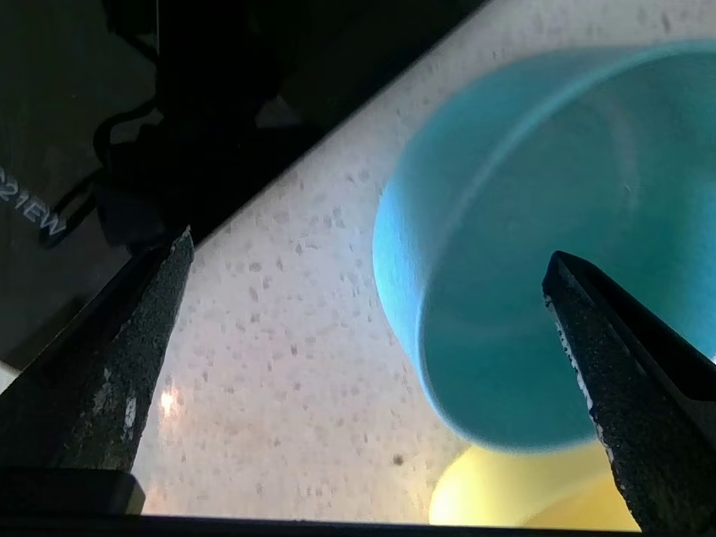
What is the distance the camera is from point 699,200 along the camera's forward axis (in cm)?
15.8

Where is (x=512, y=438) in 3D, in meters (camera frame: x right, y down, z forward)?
(0.048, 0.053, 0.153)

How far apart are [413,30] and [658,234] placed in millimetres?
108

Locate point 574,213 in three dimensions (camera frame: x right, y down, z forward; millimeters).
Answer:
(74, -19, 171)

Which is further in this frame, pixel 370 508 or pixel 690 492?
pixel 370 508

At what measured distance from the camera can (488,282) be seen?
0.173m

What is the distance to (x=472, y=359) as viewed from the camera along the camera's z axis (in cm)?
17.1

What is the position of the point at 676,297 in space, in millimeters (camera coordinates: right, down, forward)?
(104, 10, 165)

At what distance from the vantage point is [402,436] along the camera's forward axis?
7.86 inches

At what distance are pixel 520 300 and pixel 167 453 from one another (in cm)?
13.8

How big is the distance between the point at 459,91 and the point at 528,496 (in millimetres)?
150

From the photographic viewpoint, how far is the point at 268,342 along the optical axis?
0.157 metres

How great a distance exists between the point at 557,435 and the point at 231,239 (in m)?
0.118

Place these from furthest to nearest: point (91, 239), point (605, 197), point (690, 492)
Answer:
point (605, 197) > point (91, 239) > point (690, 492)

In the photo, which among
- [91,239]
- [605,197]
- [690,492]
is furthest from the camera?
[605,197]

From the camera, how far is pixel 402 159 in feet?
0.478

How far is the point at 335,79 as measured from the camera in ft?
0.425

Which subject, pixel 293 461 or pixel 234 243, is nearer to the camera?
pixel 234 243

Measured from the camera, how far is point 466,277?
0.556 ft

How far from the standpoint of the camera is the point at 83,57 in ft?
0.354

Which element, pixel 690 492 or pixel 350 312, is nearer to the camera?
pixel 690 492

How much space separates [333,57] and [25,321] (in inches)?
4.40
